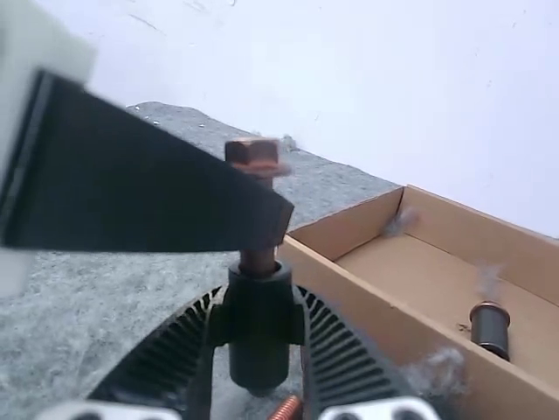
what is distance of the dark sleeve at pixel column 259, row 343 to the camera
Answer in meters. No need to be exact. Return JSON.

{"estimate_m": 0.12}

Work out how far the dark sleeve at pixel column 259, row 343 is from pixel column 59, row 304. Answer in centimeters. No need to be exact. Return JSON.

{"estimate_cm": 15}

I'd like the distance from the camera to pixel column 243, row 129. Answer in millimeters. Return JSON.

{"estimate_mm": 598}

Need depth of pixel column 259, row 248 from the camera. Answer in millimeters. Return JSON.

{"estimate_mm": 102}

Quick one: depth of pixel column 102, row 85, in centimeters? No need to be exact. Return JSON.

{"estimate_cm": 83}

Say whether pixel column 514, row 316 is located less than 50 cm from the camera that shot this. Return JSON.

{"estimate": true}

